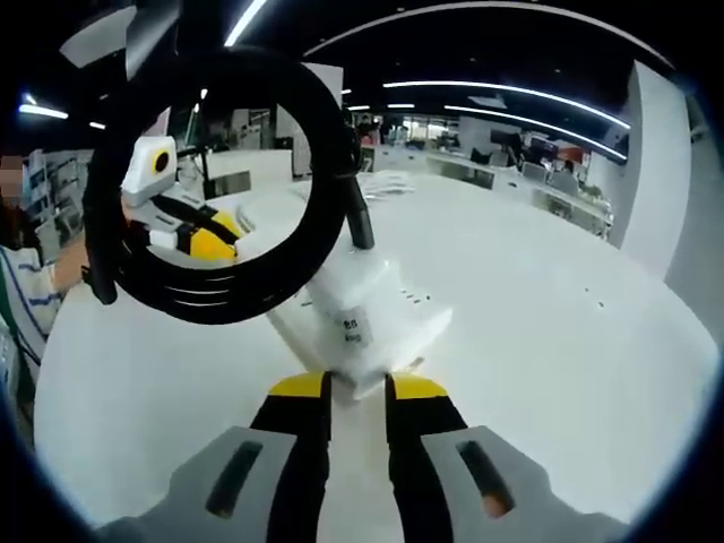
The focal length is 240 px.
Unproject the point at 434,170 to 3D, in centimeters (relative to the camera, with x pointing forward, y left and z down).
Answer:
(250.4, -86.3, -117.0)

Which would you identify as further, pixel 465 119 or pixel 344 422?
pixel 465 119

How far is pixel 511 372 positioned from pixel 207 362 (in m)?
0.212

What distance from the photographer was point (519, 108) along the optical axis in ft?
9.801

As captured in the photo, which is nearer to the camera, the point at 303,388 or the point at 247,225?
the point at 303,388

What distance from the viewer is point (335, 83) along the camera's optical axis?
3.448 meters

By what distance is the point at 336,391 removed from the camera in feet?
0.404

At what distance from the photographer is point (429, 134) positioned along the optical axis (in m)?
4.277

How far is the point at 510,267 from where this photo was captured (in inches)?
10.60

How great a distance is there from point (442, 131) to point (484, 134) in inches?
35.17

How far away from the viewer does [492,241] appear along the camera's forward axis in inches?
13.42

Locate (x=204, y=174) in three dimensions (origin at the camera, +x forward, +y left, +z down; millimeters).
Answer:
(1430, 1183, -734)

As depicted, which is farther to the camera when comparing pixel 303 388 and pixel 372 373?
pixel 372 373

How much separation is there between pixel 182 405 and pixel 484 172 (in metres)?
2.604

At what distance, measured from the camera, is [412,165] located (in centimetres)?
257.0

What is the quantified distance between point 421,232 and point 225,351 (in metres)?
0.294

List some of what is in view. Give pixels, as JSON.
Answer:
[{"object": "black cord", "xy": [215, 284]}, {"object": "power strip", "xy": [356, 322]}]

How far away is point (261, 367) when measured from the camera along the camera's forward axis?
0.446 ft
